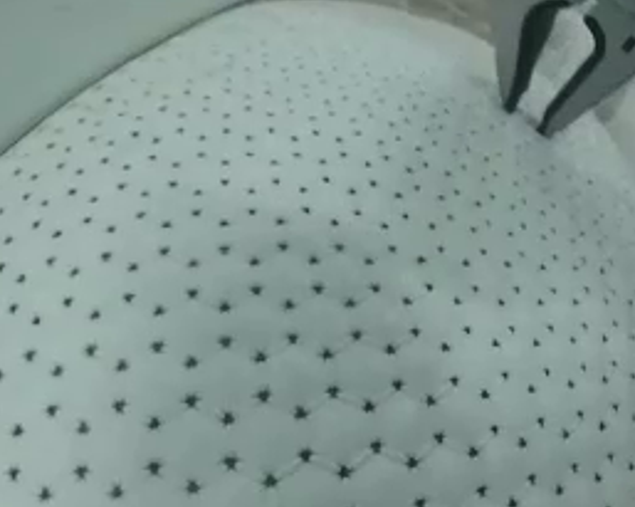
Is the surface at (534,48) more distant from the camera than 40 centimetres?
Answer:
nope
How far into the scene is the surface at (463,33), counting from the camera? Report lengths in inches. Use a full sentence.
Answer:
The distance between the lens and the surface at (463,33) is 15.4 inches.
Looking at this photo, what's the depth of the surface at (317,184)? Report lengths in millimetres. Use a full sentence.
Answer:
The camera sees the surface at (317,184) at a depth of 185 millimetres.
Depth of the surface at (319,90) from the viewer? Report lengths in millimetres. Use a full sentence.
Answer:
The distance between the lens and the surface at (319,90) is 244 millimetres.
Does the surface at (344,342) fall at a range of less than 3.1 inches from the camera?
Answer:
nope
